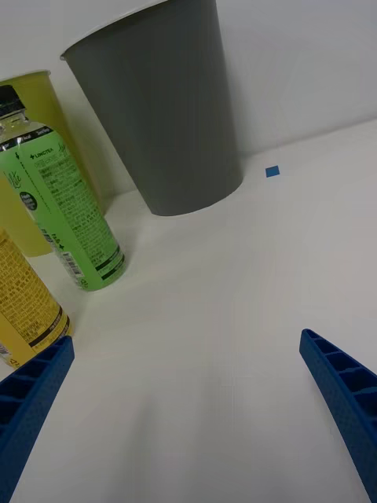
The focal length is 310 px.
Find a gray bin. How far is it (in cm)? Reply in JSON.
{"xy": [158, 117], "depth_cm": 36.0}
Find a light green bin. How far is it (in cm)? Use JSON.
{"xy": [38, 94], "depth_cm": 40.7}
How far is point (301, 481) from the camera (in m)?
0.141
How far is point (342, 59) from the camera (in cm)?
46.3
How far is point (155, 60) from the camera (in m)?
0.326
